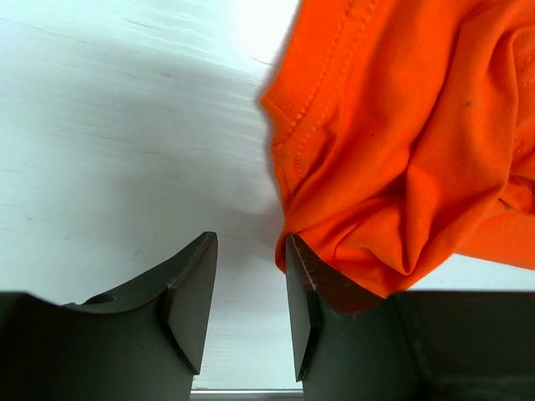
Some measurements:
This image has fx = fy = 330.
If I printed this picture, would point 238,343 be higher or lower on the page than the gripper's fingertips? Point 238,343 is lower in the picture.
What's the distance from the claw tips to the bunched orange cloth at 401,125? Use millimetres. 81 millimeters from the fingertips.
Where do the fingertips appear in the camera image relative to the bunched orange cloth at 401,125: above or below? The fingertips appear below the bunched orange cloth at 401,125 in the camera image.
